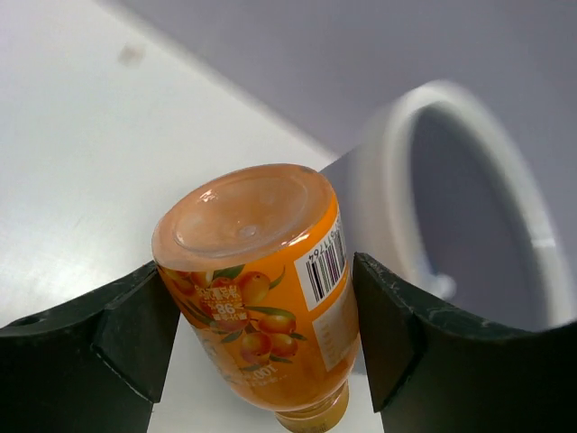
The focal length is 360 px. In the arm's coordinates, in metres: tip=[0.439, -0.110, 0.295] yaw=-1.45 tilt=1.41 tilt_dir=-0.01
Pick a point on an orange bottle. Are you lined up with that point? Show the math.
Orange bottle: pixel (249, 252)
Where the gripper would land if lowered straight down: (100, 337)
Gap right in the image ≈ -0.034 m, ignoring height (the point only appears right of the landing spot because of the viewpoint)
Gap up in the image ≈ -0.018 m, ignoring height (the point only appears above the landing spot because of the viewpoint)
Image right, in the arm's axes = (cos(yaw), sin(yaw)) = (cos(-1.45), sin(-1.45)) = (0.121, -0.993)
Image up, in the arm's axes = (-sin(yaw), cos(yaw)) = (0.993, 0.121)
Move = gap right × image right + gap up × image up = -0.034 × (0.121, -0.993) + (-0.018) × (0.993, 0.121) = (-0.022, 0.032) m
Goal = tip + move = (0.439, -0.110) + (-0.022, 0.032) = (0.417, -0.078) m
Distance to move = √((-0.022)² + 0.032²) = 0.039 m
Lined up (within 0.02 m)? 0.039 ≥ 0.02, so no
